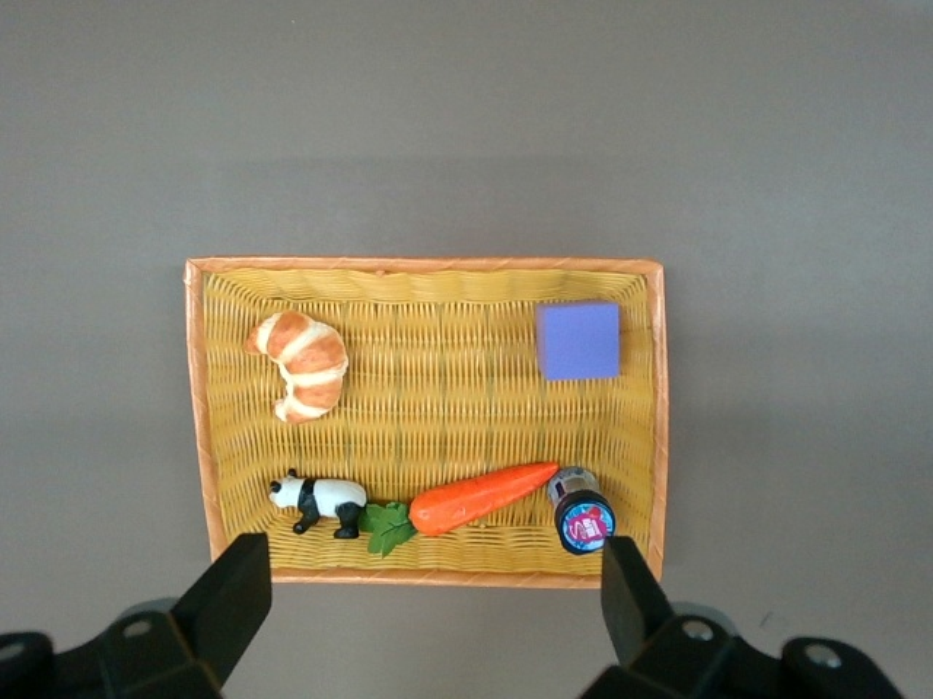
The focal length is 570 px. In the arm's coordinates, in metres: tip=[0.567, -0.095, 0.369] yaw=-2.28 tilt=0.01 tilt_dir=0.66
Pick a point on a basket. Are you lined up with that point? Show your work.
Basket: at (448, 401)
Where the gripper would land: (466, 388)
Offset right in the image ≈ -0.016 m
Offset up in the image ≈ -0.012 m
Image right, in the arm's axes = (cos(yaw), sin(yaw)) = (cos(-2.28), sin(-2.28)) = (-0.651, -0.759)
Image up, in the arm's axes = (-sin(yaw), cos(yaw)) = (0.759, -0.651)
Move = offset right × image right + offset up × image up = -0.016 × (-0.651, -0.759) + (-0.012) × (0.759, -0.651) = (0.001, 0.020) m
Target = tip + move = (0.567, -0.095) + (0.001, 0.020) = (0.568, -0.075) m
Distance to move = √(0.001² + 0.020²) = 0.02002 m
Lined up (within 0.02 m)? 0.02002 ≥ 0.02, so no
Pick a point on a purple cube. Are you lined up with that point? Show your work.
Purple cube: at (578, 334)
Where the gripper would land: (466, 388)
Offset right in the image ≈ 0.093 m
Offset up in the image ≈ 0.053 m
Image right, in the arm's axes = (cos(yaw), sin(yaw)) = (cos(-2.28), sin(-2.28)) = (-0.651, -0.759)
Image up, in the arm's axes = (-sin(yaw), cos(yaw)) = (0.759, -0.651)
Move = offset right × image right + offset up × image up = 0.093 × (-0.651, -0.759) + 0.053 × (0.759, -0.651) = (-0.020, -0.105) m
Target = tip + move = (0.567, -0.095) + (-0.020, -0.105) = (0.547, -0.200) m
Distance to move = √((-0.020)² + (-0.105)²) = 0.107 m
Lined up (within 0.02 m)? 0.107 ≥ 0.02, so no
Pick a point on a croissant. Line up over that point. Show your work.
Croissant: at (306, 348)
Where the gripper would land: (466, 388)
Offset right in the image ≈ -0.134 m
Offset up in the image ≈ 0.044 m
Image right, in the arm's axes = (cos(yaw), sin(yaw)) = (cos(-2.28), sin(-2.28)) = (-0.651, -0.759)
Image up, in the arm's axes = (-sin(yaw), cos(yaw)) = (0.759, -0.651)
Move = offset right × image right + offset up × image up = -0.134 × (-0.651, -0.759) + 0.044 × (0.759, -0.651) = (0.121, 0.073) m
Target = tip + move = (0.567, -0.095) + (0.121, 0.073) = (0.688, -0.022) m
Distance to move = √(0.121² + 0.073²) = 0.141 m
Lined up to begin with (within 0.02 m)? 0.141 ≥ 0.02, so no
